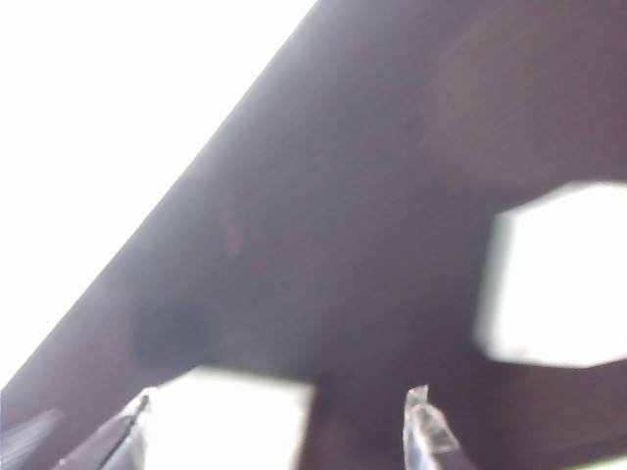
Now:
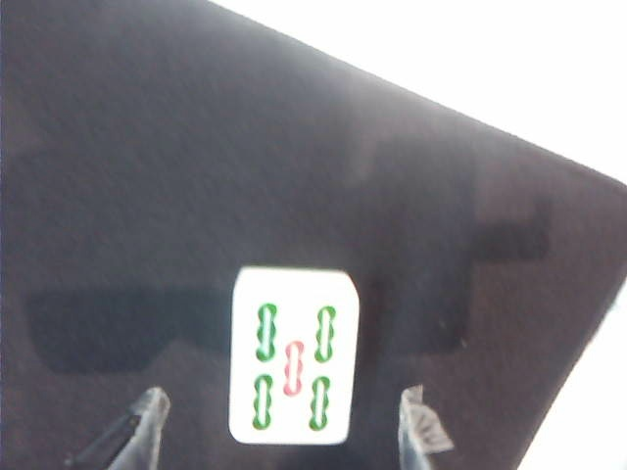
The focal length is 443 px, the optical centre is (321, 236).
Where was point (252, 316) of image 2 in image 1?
out of view
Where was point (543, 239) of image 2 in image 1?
out of view
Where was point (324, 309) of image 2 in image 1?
out of view
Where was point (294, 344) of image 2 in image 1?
out of view
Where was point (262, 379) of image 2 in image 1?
out of view
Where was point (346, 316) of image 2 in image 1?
out of view
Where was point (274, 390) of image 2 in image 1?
out of view
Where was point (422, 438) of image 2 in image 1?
on the gripper
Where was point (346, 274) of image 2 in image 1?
out of view
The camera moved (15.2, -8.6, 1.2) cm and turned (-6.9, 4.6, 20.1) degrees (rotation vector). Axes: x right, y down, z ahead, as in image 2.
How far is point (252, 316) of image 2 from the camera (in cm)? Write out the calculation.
Match in image 1: out of view, so can't triangulate
Estimated depth ≈ 12.0 cm
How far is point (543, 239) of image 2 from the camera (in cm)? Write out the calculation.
Match in image 1: out of view, so can't triangulate
Estimated depth ≈ 14.4 cm
